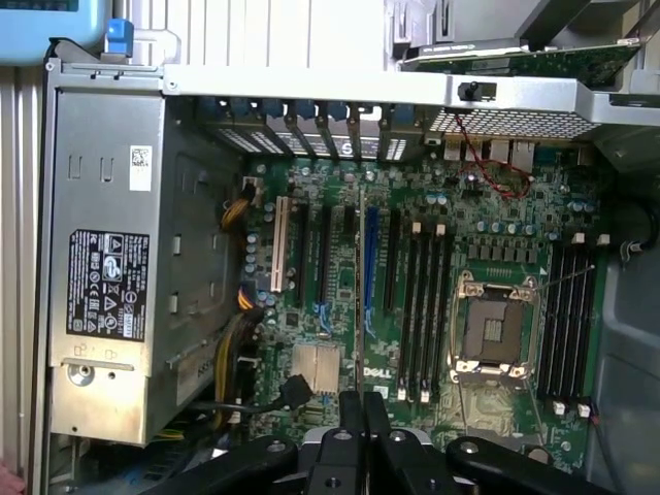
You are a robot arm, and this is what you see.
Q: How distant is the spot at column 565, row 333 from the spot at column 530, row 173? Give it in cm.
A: Approx. 14.7cm
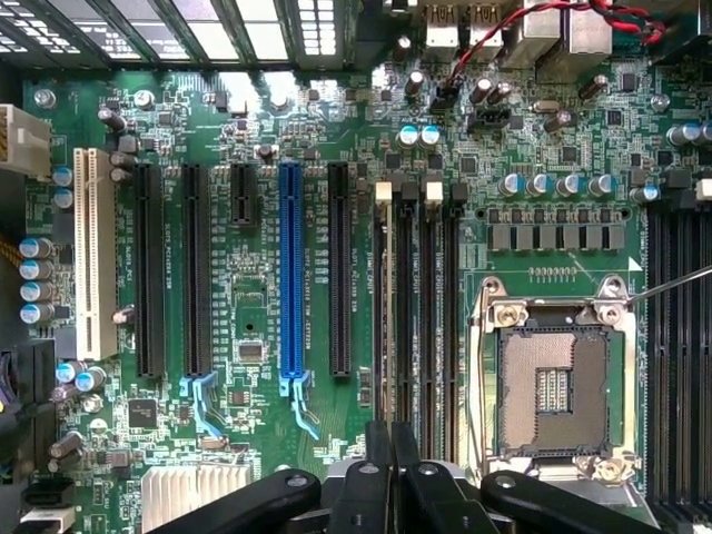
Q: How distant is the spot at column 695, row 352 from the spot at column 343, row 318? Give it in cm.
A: Approx. 16.2cm
